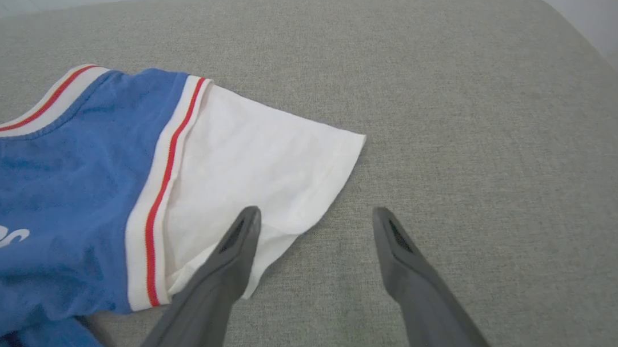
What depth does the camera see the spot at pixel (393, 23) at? 28.2 centimetres
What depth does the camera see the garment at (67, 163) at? 19.5 centimetres
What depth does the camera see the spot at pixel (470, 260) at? 15.6 centimetres
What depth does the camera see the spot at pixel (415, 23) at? 28.3 centimetres
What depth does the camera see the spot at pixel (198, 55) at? 26.0 centimetres
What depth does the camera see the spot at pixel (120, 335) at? 15.0 centimetres
